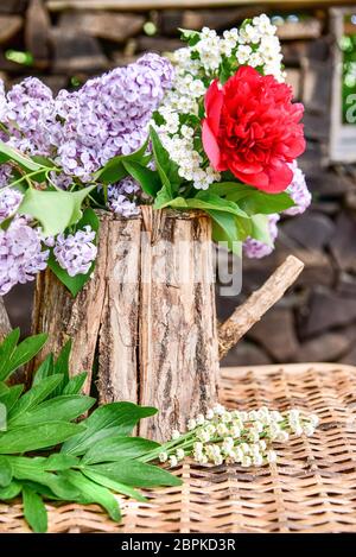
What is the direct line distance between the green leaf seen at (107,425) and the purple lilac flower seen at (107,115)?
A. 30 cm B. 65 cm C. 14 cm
A. 30 cm
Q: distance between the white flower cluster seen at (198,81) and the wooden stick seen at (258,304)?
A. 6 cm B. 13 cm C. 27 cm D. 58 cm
C. 27 cm
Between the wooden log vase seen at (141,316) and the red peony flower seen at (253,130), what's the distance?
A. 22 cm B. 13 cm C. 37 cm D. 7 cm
A. 22 cm
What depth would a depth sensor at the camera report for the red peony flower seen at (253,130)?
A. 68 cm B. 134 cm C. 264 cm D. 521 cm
B. 134 cm
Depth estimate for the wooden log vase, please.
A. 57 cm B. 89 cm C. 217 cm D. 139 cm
D. 139 cm
